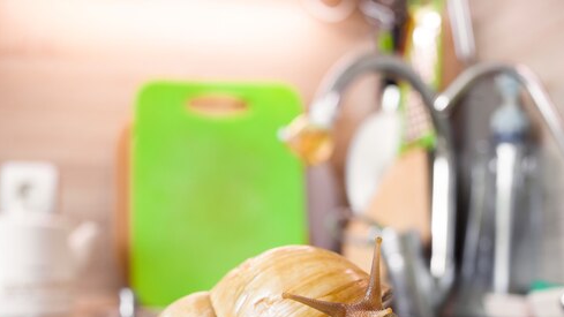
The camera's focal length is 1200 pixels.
**Question:** Depth of the green cutting board seen at [209, 183] from the viewer? (Unit: inches) Number only.
**Answer:** 59.3

**Question:** What's the minimum gripper opening that fits around the green cutting board seen at [209, 183]? (Unit: inches) Number only.
**Answer:** 9.1

**Question:** What would you say the width of the curved faucet spout seen at [440, 160] is? (Unit: inches) Number only.
**Answer:** 5.2

**Question:** What's the physical length of the curved faucet spout seen at [440, 160]? (Unit: inches) Number only.
**Answer:** 9.2

